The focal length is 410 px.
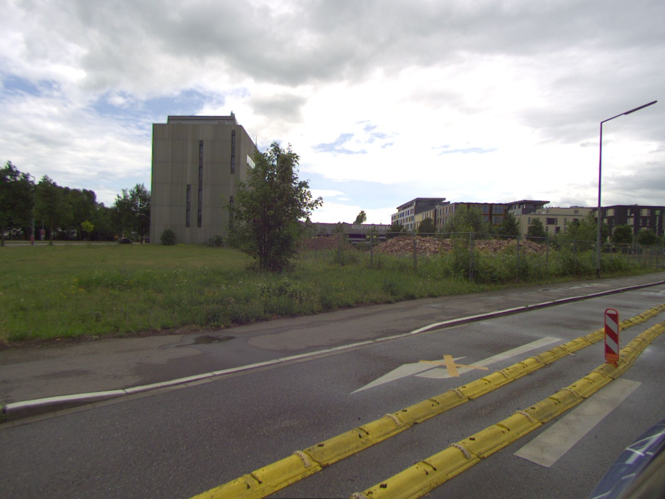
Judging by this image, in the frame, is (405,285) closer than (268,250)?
Yes

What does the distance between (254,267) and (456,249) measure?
26.2 ft

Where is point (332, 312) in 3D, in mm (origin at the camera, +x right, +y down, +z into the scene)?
(-16, 1322, 9014)

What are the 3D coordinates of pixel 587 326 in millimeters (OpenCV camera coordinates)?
(5125, 1487, 8666)

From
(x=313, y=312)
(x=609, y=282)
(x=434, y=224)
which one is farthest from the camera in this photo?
(x=434, y=224)

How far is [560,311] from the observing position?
10709 millimetres

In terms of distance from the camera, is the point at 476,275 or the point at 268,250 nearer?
the point at 476,275

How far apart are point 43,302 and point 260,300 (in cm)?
408

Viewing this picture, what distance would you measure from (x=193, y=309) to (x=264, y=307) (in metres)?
1.39

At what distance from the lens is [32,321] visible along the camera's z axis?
20.3ft

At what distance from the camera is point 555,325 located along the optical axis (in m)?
8.70

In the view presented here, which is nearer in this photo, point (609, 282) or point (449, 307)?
point (449, 307)

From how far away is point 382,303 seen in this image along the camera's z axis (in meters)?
10.4

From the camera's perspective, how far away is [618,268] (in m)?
27.1

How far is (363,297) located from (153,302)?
4967mm

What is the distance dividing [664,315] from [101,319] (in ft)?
40.7

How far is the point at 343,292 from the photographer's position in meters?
10.5

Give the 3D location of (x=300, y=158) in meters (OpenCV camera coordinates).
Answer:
(-1.39, -3.76, 17.67)

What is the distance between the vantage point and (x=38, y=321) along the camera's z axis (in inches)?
250

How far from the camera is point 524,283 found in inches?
652

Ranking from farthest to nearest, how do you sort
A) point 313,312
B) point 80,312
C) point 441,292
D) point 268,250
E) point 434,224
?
point 434,224 → point 268,250 → point 441,292 → point 313,312 → point 80,312

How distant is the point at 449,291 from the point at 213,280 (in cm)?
733

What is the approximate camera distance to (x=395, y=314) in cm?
906
